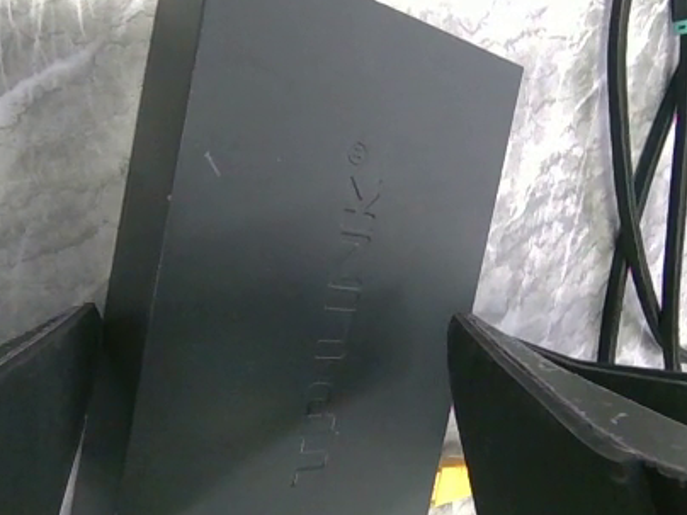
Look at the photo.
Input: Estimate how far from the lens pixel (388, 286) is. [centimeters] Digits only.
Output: 16.6
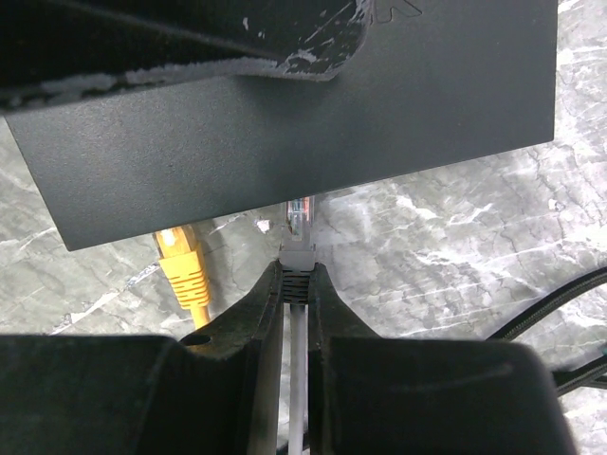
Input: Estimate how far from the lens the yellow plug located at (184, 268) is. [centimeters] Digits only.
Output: 13.0
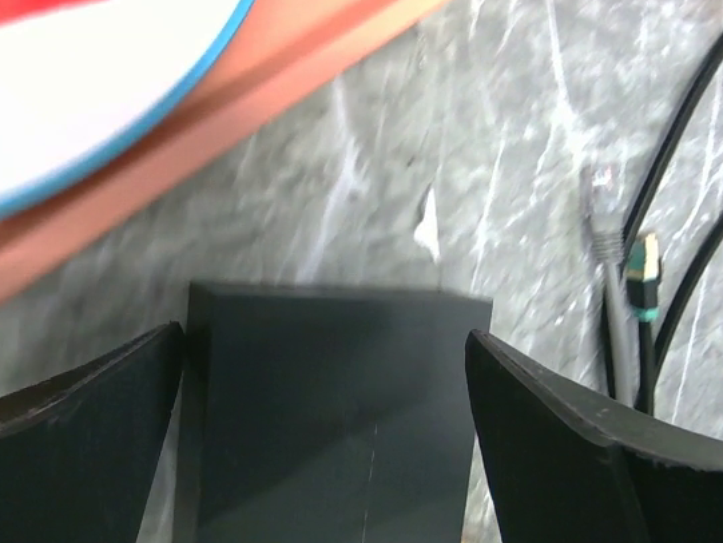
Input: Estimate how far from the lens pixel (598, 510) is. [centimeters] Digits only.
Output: 7.2
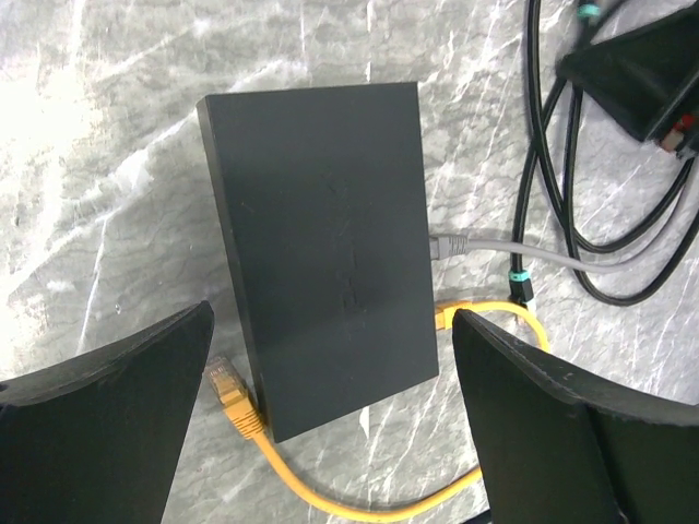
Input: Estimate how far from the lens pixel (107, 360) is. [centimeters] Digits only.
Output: 9.3
